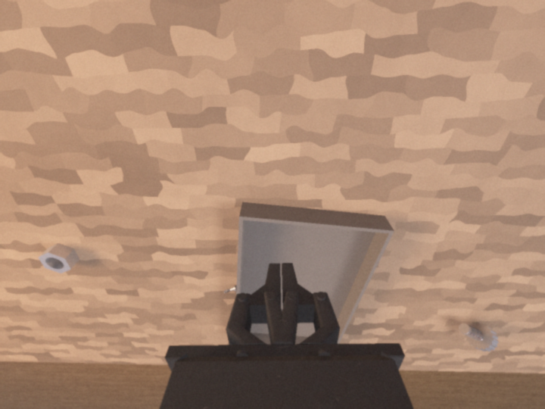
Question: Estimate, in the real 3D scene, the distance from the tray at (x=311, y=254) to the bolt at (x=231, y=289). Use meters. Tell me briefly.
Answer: Best guess: 0.126 m.

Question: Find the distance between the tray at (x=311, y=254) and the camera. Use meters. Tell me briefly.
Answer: Close to 0.308 m.

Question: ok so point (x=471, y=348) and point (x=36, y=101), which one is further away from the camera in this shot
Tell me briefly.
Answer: Point (x=471, y=348) is further away.

